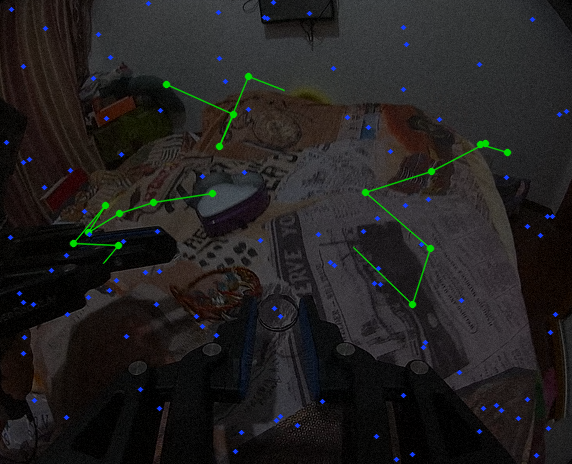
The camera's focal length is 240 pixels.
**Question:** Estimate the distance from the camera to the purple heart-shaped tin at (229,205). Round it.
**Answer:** Approx. 30 centimetres.

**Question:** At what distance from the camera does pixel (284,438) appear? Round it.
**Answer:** Approx. 8 centimetres.

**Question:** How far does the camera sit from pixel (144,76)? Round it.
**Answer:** Approx. 118 centimetres.

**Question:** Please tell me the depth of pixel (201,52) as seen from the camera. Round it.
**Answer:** Approx. 118 centimetres.

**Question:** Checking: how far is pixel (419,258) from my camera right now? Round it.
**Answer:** Approx. 22 centimetres.

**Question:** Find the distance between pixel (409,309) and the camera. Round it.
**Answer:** Approx. 17 centimetres.

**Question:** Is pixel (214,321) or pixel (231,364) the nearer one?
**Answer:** Pixel (231,364).

